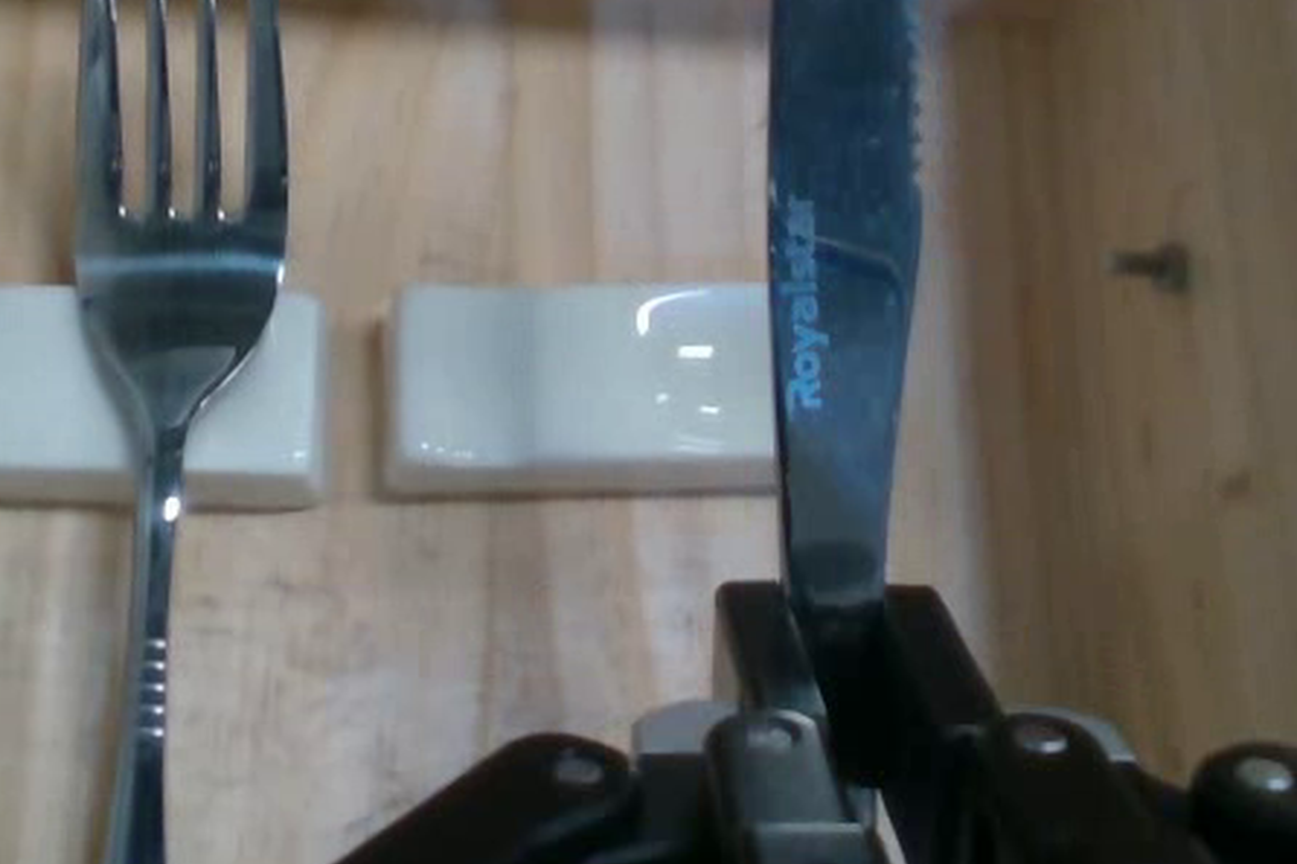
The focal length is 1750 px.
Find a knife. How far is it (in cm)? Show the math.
Pixel: (844, 254)
Edge pixels: (772, 194), (920, 194)
Size in pixels = 920 − 772 = 148 px
Physical size ≈ 1.5 cm
Distance from the camera = focal length × physical size / size in pixels = 1750 × 1.5 / 148 = 17.7 cm
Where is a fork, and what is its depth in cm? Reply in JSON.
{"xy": [173, 283], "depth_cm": 27.7}
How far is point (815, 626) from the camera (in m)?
0.18
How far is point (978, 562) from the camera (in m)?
0.30
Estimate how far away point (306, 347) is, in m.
0.28
